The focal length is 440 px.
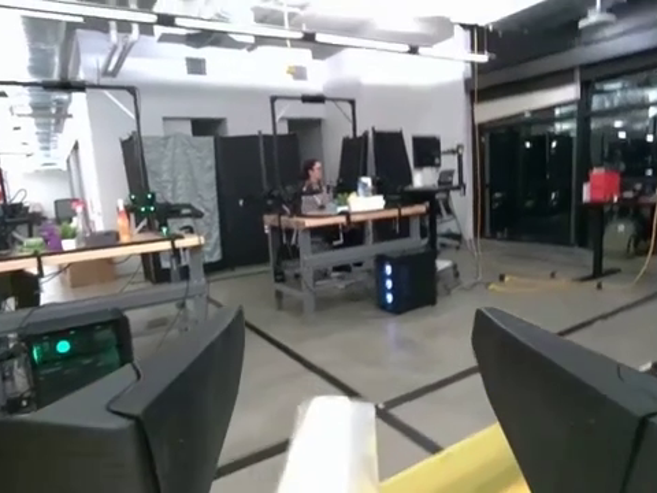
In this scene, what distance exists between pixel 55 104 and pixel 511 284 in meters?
4.48

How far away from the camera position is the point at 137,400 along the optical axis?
0.06 metres

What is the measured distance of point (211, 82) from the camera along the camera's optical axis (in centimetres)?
520.8

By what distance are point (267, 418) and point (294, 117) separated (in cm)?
343.3

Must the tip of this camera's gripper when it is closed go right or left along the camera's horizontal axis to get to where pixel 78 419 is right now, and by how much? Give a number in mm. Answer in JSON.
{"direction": "left", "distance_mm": 41}

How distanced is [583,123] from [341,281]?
10.037 ft

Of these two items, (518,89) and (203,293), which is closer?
(203,293)

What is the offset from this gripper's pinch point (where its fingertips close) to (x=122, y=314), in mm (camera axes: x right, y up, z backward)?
(-1177, -364, -2379)

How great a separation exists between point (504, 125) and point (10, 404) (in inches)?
210.94

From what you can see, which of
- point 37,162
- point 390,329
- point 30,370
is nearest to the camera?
point 30,370

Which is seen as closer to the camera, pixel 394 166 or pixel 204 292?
pixel 204 292

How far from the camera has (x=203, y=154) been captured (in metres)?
5.00

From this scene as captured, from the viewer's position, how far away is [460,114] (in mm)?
5517

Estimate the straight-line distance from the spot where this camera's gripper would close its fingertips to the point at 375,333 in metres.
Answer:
3.19

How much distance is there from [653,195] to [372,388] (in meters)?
2.90

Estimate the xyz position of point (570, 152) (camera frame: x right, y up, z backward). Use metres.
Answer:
(2.577, 1.000, -4.735)

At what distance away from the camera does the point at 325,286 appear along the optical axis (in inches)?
147.59

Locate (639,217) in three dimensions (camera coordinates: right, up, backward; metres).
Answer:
(2.853, 0.269, -4.053)

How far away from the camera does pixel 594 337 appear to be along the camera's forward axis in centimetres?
283.2

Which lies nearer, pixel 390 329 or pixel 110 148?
pixel 390 329

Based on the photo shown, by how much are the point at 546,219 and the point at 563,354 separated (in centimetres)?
552.5

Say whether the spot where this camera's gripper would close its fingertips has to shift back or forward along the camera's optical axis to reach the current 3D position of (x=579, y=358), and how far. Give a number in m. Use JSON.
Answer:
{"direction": "back", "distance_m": 0.032}

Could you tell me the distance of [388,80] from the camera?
17.309ft

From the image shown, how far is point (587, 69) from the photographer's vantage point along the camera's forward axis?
448.3cm

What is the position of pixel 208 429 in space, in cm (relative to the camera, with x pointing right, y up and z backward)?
(-2.2, -3.4, -8.2)

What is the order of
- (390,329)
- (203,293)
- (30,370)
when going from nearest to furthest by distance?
(30,370) → (203,293) → (390,329)

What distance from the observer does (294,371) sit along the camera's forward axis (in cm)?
271.6
